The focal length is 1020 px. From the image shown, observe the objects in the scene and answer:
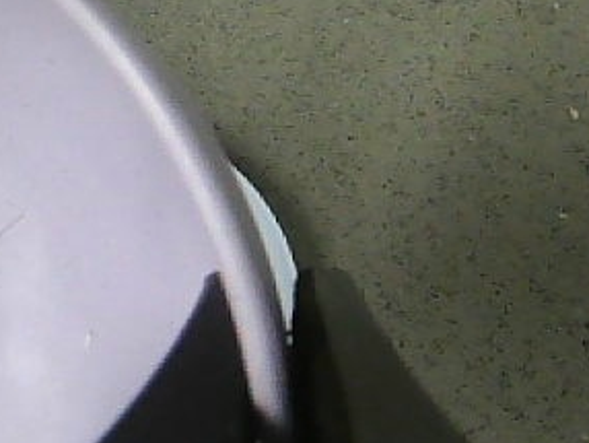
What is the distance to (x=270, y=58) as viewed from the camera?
1.773 ft

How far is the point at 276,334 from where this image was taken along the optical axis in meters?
0.101

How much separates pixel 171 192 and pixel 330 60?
0.413 metres

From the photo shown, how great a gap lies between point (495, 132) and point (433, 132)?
0.031 meters

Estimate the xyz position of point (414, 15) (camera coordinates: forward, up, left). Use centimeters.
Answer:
(55.0, 11.3, -6.7)

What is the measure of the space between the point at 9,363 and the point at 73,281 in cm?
1.8

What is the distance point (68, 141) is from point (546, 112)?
408mm

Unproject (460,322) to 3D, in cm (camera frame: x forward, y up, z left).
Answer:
(47.1, -4.5, -7.5)

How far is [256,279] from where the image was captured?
10.4 cm

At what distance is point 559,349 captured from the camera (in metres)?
0.463

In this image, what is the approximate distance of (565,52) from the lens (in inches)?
21.06

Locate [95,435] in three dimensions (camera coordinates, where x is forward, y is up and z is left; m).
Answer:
(0.155, -0.031, 0.029)

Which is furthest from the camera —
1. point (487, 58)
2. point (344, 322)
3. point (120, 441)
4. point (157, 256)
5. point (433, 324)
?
point (487, 58)

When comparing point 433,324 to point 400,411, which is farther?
point 433,324

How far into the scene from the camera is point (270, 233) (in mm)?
466

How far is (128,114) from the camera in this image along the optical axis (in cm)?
13.6

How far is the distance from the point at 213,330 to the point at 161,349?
4.7 centimetres

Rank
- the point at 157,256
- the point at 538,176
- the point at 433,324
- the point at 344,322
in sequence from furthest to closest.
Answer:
1. the point at 538,176
2. the point at 433,324
3. the point at 157,256
4. the point at 344,322

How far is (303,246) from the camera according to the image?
0.490m

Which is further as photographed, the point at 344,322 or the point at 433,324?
the point at 433,324

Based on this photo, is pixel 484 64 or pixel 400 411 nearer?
pixel 400 411

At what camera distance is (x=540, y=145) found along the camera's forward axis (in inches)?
20.09
